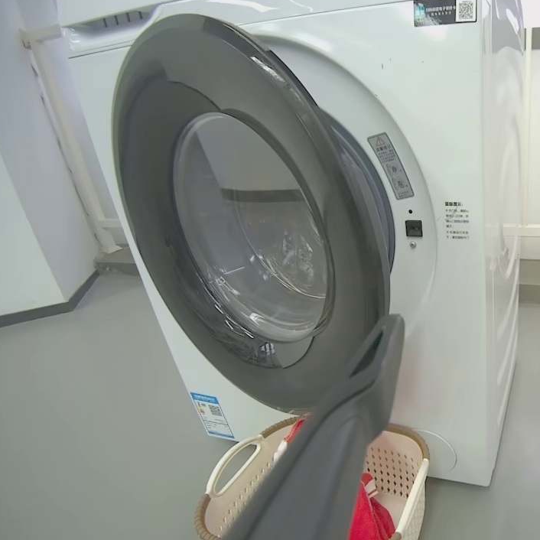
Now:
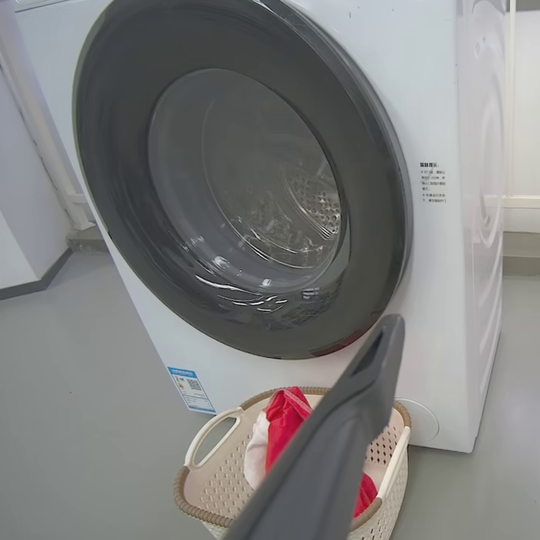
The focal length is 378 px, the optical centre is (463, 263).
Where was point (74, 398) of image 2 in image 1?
[96, 420]
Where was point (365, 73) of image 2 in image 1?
[395, 118]
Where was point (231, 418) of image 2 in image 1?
[252, 446]
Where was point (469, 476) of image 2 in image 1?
[486, 510]
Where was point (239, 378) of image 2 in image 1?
[259, 405]
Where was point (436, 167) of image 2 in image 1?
[460, 206]
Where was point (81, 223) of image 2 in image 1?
[108, 247]
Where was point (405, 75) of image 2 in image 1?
[432, 120]
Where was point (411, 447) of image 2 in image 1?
[429, 480]
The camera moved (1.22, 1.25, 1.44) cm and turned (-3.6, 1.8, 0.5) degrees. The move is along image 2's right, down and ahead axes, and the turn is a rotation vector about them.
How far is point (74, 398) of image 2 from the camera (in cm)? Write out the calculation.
Same point in image 1: (96, 420)
Lens distortion: too large to triangulate
Estimated depth ≈ 83.3 cm
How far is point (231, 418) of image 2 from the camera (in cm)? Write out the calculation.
Same point in image 1: (252, 446)
Lens distortion: small
Without the rotation = (252, 446) rotated by (3.6, -1.8, -0.5) degrees = (244, 422)
Parallax in x = 244 - 231 = 13 px
Pixels from centre = 244 - 463 = -219 px
Depth = (focal length * move right - pixels from centre * move ahead) / parallax = (378 * 1.22 - (-219) * 1.44) / 13 = (461.16 - (-315.36)) / 13 = 776.52 / 13 = 59.7 cm
